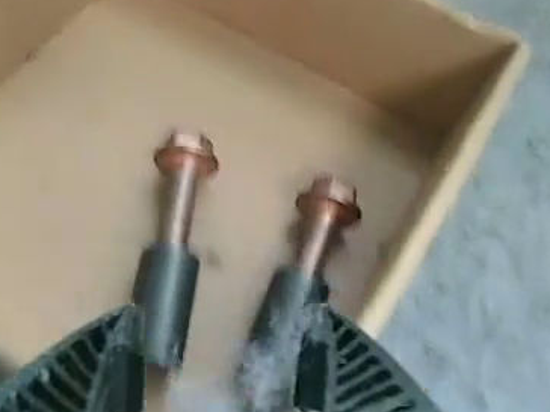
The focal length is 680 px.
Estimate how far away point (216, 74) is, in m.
0.241
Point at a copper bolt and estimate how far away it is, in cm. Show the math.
Position in the image: (185, 160)
Edge pixels: (186, 133), (186, 242)
Span in pixels = 242 - 133 = 109 px
Actual span ≈ 3.4 cm
Depth = focal length * actual span / span in pixels = 680 * 3.4 / 109 = 21.2 cm
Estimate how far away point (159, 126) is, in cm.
22.9
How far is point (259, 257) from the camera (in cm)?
20.8
